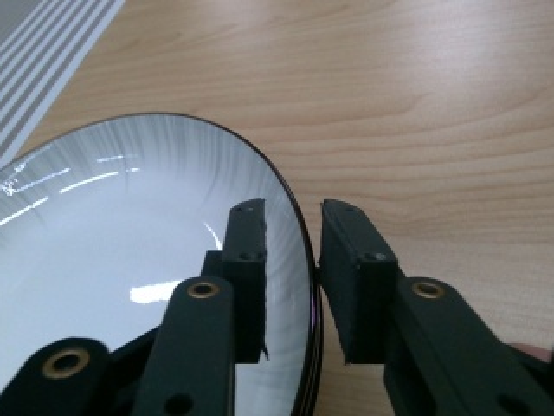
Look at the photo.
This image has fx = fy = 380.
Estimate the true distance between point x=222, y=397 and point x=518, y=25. About 241 millimetres, straight-line.
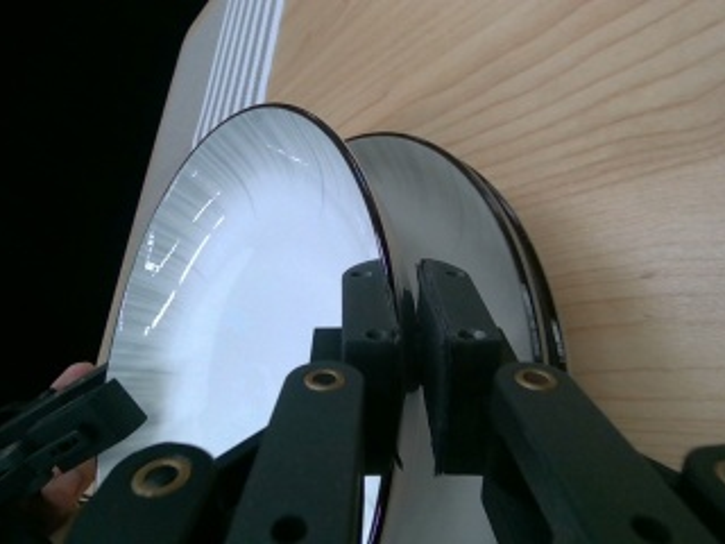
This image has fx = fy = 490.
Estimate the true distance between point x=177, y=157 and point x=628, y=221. About 488 millimetres, straight-line.
